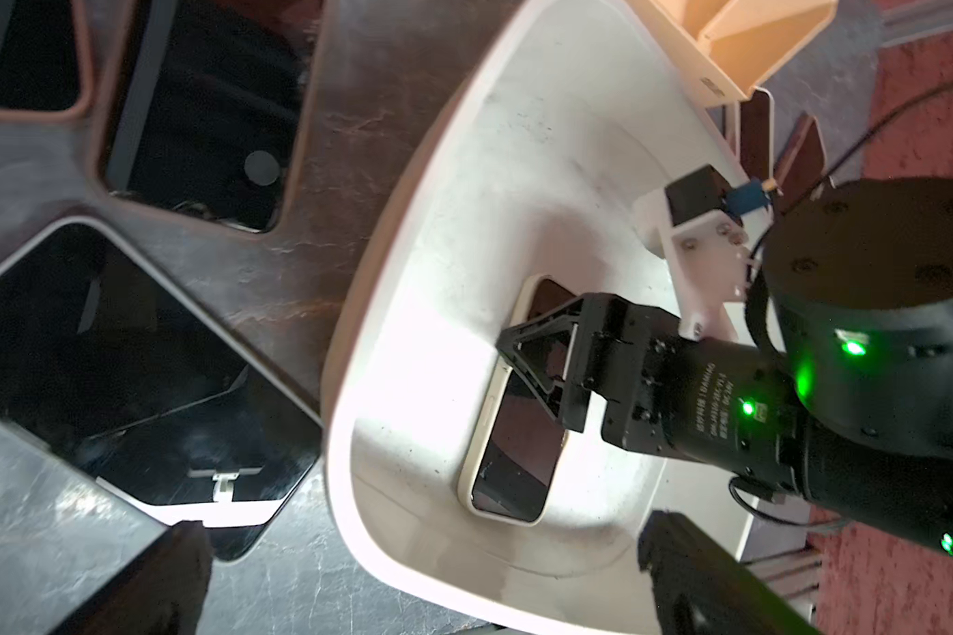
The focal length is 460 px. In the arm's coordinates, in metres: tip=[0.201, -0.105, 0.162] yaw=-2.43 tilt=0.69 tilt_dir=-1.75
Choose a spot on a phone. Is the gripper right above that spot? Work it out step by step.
Phone: at (76, 351)
Where the gripper would land: (260, 374)
Offset right in the image ≈ -0.069 m
Offset up in the image ≈ 0.019 m
Image right, in the arm's axes = (cos(yaw), sin(yaw)) = (cos(-2.43), sin(-2.43)) = (-0.757, -0.653)
Image up, in the arm's axes = (-sin(yaw), cos(yaw)) = (0.653, -0.757)
Move = offset right × image right + offset up × image up = -0.069 × (-0.757, -0.653) + 0.019 × (0.653, -0.757) = (0.065, 0.031) m
New position = tip + move = (0.201, -0.105) + (0.065, 0.031) = (0.266, -0.074) m
Distance to move = √(0.065² + 0.031²) = 0.072 m
Lined up (within 0.02 m)? 0.072 ≥ 0.02, so no
